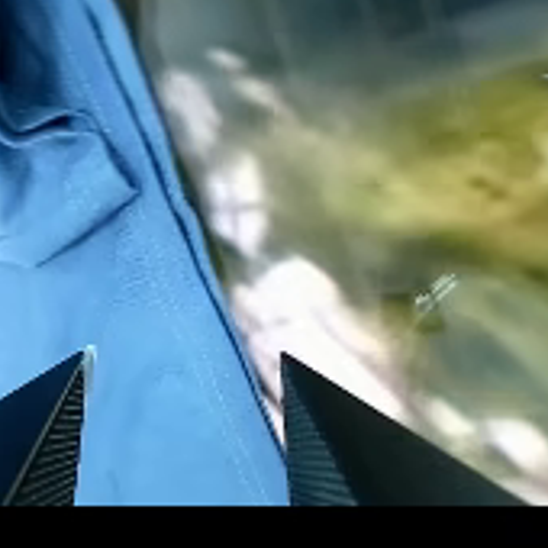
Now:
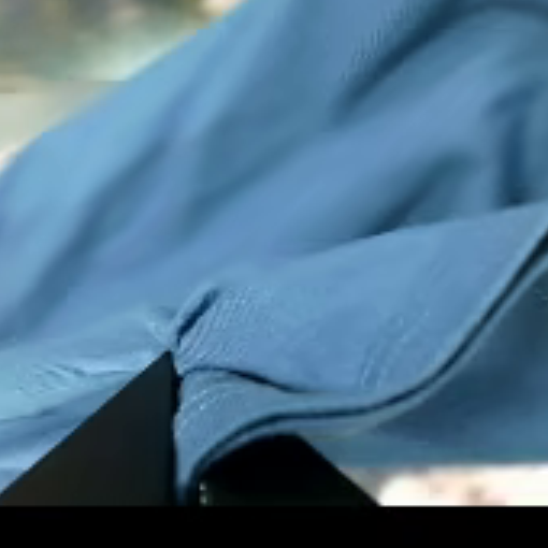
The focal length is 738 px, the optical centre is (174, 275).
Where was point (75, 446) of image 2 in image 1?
on the gripper
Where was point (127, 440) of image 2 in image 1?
on the gripper
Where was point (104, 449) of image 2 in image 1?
on the gripper
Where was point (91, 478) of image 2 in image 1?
on the gripper
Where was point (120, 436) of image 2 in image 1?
on the gripper
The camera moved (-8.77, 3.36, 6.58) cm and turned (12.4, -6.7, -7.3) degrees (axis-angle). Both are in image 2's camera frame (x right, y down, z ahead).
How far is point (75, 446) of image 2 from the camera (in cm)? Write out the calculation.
Match in image 1: it moves with the camera, so can't triangulate
Estimated depth: about 13.8 cm
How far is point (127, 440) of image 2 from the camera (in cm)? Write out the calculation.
Match in image 1: it moves with the camera, so can't triangulate
Estimated depth: about 14.1 cm
